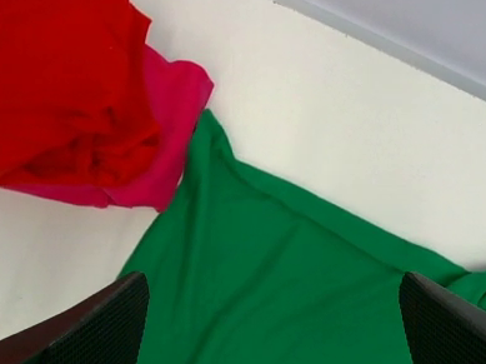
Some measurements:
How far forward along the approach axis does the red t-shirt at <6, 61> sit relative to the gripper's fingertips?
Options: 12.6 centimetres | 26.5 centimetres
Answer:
26.5 centimetres
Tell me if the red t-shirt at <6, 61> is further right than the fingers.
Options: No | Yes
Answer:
No
